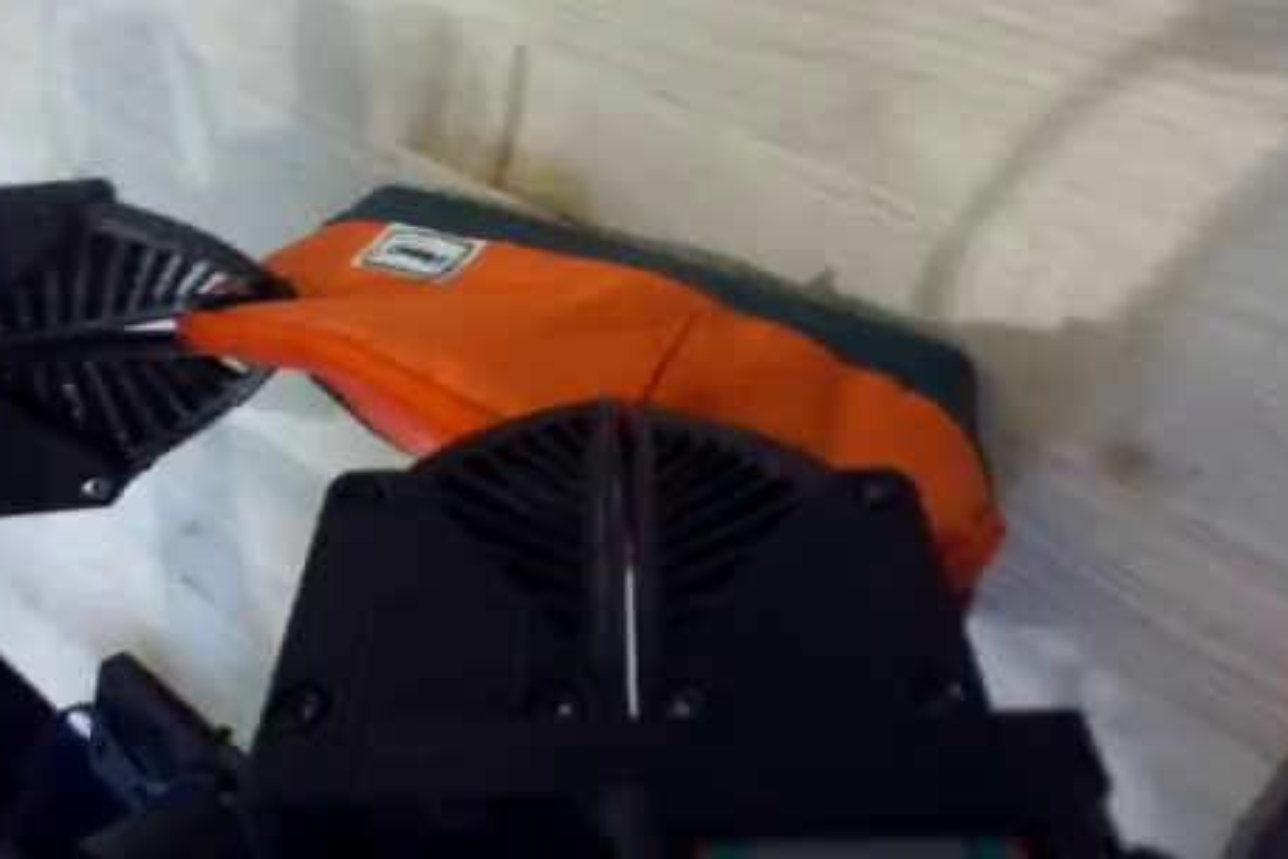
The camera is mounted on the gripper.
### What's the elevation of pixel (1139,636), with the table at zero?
about 0.0 centimetres

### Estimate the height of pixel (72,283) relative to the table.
about 11.3 centimetres

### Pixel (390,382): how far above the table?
about 11.2 centimetres

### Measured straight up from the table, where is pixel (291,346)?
about 10.0 centimetres

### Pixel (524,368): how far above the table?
about 9.9 centimetres

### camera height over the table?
about 26.8 centimetres

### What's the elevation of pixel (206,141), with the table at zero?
about 0.0 centimetres

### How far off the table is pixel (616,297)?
about 6.4 centimetres

